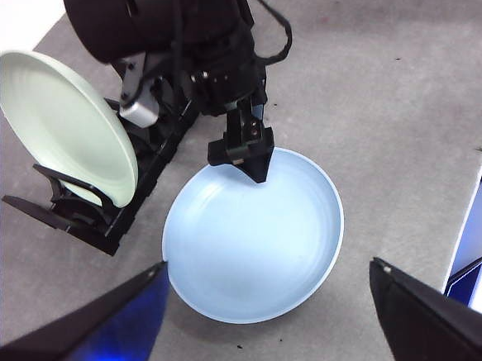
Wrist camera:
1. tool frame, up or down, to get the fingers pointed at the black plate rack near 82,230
Down
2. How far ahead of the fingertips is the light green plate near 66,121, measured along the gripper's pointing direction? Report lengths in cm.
33 cm
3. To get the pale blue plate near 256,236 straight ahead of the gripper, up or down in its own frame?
Down
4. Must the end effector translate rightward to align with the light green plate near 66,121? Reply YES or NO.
NO
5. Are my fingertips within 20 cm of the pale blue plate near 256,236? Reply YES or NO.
NO
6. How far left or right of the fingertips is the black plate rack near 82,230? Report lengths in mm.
Left 204 mm
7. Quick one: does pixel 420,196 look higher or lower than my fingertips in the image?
Higher
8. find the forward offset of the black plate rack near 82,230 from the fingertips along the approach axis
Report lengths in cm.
26 cm
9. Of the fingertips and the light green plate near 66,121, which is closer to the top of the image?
The light green plate near 66,121
